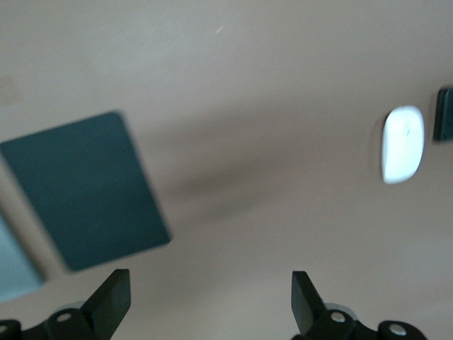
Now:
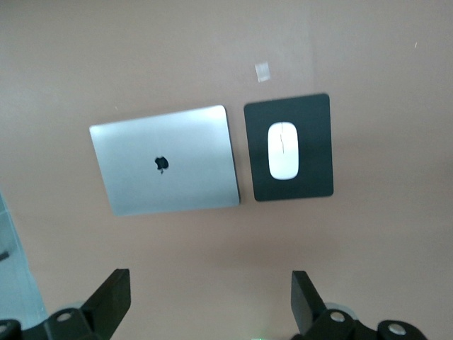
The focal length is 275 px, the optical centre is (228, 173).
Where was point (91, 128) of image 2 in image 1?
out of view
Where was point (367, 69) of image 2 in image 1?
[164, 68]
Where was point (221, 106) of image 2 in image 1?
out of view
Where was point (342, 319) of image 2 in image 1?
on the gripper
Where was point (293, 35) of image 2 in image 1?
[37, 30]
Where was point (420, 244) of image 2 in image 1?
[289, 266]
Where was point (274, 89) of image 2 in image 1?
[39, 115]
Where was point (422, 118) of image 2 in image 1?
[253, 124]
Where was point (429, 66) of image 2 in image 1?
[242, 56]
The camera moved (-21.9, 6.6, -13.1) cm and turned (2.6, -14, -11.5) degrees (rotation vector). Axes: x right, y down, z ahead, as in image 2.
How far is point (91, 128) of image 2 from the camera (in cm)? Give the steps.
In image 1: out of view, so can't triangulate
Depth ≈ 59.3 cm
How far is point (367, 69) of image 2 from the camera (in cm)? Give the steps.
In image 1: (164, 68)
Lens distortion: small
With the camera's turn undone = (164, 68) rotated by (-2.6, 14, 11.5) degrees = (252, 80)
Shift in x = 252 - 367 = -115 px
Pixels from centre = 252 - 228 = 24 px
Depth = (focal length × move right - pixels from centre × move ahead) / shift = (275 × (-21.9) - 24 × (-13.1)) / (-115) = (-6022.5 - (-314.4)) / (-115) = -5708.1 / (-115) = 49.6 cm
